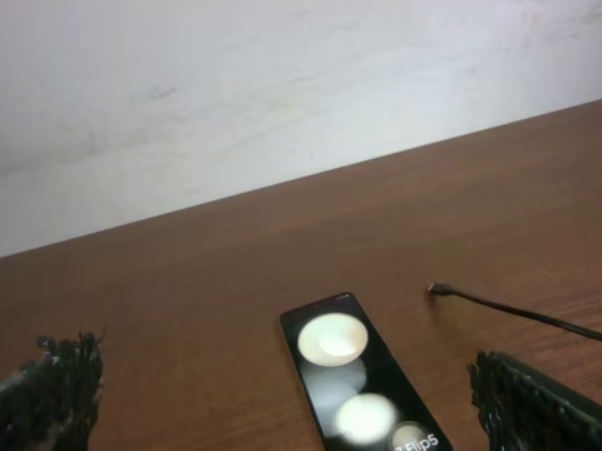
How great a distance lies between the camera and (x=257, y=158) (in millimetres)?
614

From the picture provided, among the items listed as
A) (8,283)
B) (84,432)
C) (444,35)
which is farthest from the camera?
(444,35)

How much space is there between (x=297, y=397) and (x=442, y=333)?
0.122m

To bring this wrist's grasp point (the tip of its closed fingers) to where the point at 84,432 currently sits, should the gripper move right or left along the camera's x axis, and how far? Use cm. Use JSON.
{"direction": "left", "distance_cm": 4.6}

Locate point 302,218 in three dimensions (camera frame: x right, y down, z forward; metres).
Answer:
(0.002, -0.009, 0.525)

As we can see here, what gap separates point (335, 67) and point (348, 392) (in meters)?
0.448

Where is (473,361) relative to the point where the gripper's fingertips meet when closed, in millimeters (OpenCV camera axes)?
(126, 64, 198)

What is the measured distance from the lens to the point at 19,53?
49.6cm

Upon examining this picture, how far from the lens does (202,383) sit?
32.2 cm

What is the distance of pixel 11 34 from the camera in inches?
19.12

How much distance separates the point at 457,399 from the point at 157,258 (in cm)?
37.8

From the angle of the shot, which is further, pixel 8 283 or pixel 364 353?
pixel 8 283

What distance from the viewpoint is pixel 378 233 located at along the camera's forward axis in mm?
460

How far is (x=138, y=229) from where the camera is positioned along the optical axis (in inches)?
23.29

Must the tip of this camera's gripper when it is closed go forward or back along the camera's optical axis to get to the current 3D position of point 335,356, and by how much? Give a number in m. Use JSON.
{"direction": "forward", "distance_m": 0.221}

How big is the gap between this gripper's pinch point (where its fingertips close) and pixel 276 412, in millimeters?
217

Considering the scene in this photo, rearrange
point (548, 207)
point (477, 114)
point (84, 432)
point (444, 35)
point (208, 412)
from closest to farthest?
point (84, 432) → point (208, 412) → point (548, 207) → point (444, 35) → point (477, 114)

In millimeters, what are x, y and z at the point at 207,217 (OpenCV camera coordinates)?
(-134, -12, 584)

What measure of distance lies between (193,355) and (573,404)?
1.071ft

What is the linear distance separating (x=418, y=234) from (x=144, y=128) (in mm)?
392

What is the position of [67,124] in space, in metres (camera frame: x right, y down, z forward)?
(-0.315, -0.136, 0.541)

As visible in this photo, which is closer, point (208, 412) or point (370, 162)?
point (208, 412)

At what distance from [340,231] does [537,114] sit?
17.11 inches

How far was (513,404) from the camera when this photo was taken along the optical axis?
0.084m

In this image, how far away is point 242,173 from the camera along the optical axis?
2.031 ft

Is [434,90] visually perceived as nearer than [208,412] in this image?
No

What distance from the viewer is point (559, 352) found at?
286 mm
